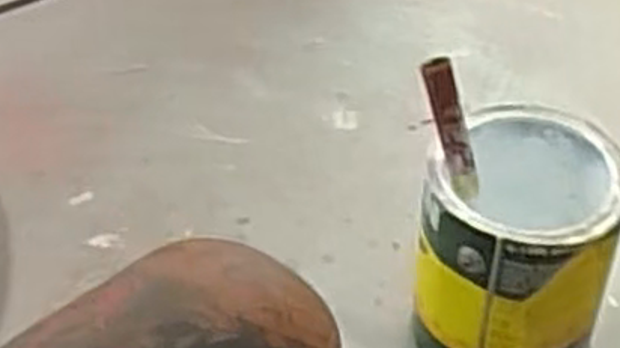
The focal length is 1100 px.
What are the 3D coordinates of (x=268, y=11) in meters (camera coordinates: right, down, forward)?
(-0.057, -0.221, 1.508)

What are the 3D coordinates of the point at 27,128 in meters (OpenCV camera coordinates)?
(-0.336, -0.054, 1.306)

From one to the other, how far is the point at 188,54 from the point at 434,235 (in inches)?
23.34

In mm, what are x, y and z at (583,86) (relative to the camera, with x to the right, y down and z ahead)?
(324, -103, 1313)

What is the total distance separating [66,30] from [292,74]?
0.329 metres

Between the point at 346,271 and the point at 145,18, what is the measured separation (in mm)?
537

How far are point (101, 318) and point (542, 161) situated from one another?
1.984 ft

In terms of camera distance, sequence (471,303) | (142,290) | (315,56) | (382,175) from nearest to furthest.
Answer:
1. (142,290)
2. (471,303)
3. (382,175)
4. (315,56)

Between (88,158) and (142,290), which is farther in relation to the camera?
(88,158)

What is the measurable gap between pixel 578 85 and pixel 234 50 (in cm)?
43.1

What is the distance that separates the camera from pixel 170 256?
50.9cm

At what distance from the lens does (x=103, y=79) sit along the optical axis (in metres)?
1.381

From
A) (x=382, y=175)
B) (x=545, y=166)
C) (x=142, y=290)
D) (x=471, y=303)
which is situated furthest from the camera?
(x=382, y=175)

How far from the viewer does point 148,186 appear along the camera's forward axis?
3.980 ft

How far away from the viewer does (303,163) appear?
4.074ft

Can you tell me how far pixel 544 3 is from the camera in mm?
1471

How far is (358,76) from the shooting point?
1339 mm

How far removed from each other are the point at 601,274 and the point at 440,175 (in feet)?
0.543

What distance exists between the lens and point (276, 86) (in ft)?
4.449

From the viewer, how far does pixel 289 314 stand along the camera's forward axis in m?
0.498

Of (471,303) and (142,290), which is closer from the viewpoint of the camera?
(142,290)

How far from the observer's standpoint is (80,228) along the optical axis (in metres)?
1.164

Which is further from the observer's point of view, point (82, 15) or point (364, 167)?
point (82, 15)
